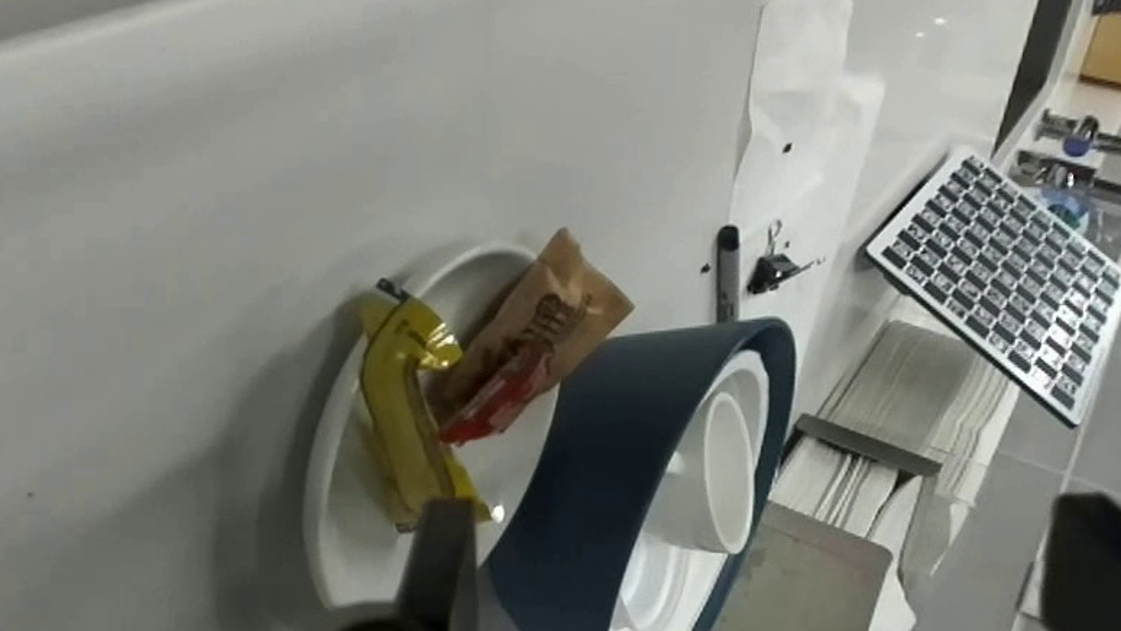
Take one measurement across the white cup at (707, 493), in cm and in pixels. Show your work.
Actual size ≈ 5.9 cm
Edges: (690, 547), (738, 404)
Size in the image = √((738 − 690)² + (547 − 404)²) = 151 px
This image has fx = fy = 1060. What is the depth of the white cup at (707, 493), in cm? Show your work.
Depth = focal length × actual size ÷ size in the image = 1060 × 5.9 ÷ 151 = 41.4 cm
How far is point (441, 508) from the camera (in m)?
0.148
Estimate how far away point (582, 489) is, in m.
0.366
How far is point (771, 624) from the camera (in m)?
0.791
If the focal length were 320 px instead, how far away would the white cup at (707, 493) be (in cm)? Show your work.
Depth = focal length × actual size ÷ size in the image = 320 × 5.9 ÷ 151 = 12.5 cm
